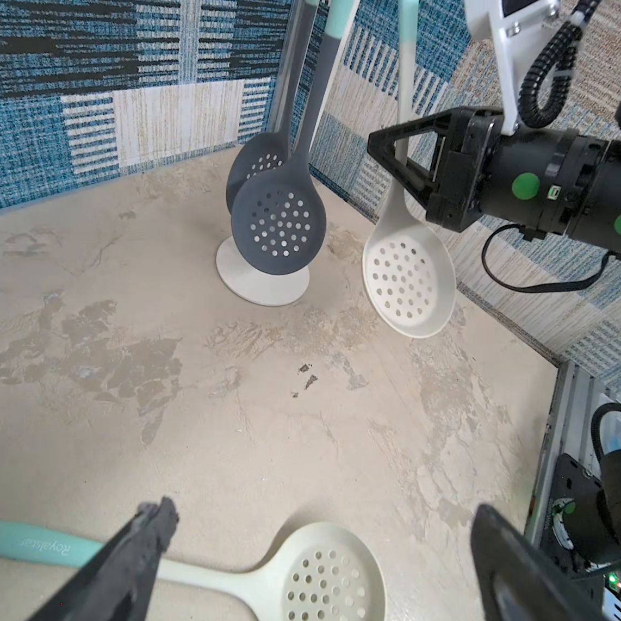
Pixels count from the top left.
- How far forward until the jaws are level with the white skimmer near (408, 278)? Measure in millimetres. Leave out the unit.
= 235
- From the jaws, how far left or right is the white skimmer near (408, 278)? Measure in millimetres. Leave out the unit. Use signs: + is left.
= -78
